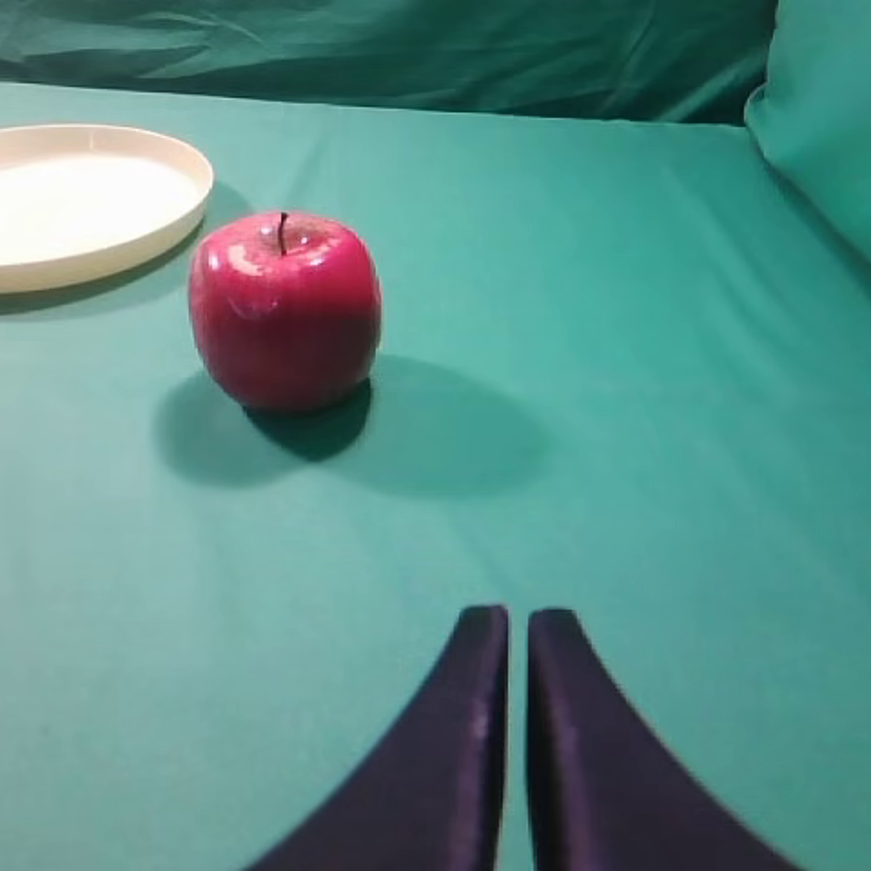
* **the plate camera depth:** 50 centimeters
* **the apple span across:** 7 centimeters
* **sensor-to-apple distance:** 33 centimeters
